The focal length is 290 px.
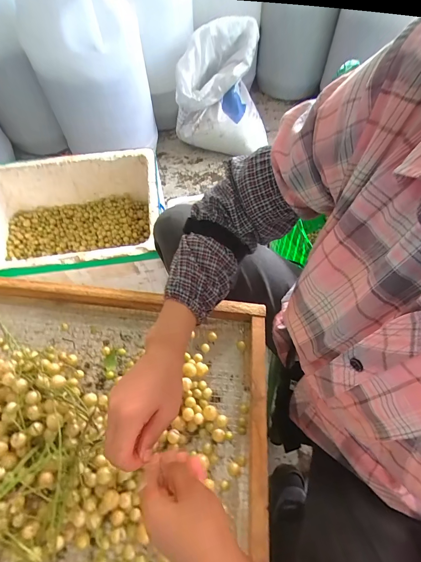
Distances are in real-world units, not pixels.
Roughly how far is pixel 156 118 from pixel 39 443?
1.233 metres

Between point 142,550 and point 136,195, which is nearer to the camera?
point 142,550

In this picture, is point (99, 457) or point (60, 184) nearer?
point (99, 457)

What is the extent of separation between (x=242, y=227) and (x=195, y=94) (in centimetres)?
95.8

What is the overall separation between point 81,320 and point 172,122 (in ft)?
3.637

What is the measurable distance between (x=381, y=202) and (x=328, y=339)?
0.424 ft

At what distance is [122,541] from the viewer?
1.162 ft

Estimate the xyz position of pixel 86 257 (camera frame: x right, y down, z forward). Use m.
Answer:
(-0.271, -0.050, 0.636)

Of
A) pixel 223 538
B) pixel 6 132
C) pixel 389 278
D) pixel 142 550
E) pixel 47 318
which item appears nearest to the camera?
pixel 389 278

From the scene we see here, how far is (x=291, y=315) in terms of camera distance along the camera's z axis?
33.1 centimetres

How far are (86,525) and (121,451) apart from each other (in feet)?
0.557

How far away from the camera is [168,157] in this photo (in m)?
1.326

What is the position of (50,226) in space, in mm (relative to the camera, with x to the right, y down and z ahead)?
(-496, -170, 908)

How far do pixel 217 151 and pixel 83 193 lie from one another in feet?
2.064

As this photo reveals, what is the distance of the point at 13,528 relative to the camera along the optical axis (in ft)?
1.102

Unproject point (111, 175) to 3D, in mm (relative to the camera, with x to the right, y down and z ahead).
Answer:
(-287, -306, 845)

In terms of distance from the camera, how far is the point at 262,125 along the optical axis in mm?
1286

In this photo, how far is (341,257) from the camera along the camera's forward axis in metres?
0.254

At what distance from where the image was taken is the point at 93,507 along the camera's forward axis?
1.201ft

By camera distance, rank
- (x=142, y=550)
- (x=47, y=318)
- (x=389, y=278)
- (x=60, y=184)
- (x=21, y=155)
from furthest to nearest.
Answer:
(x=21, y=155) → (x=60, y=184) → (x=47, y=318) → (x=142, y=550) → (x=389, y=278)

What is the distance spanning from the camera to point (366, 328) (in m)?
0.246

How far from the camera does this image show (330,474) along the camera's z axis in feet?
1.459
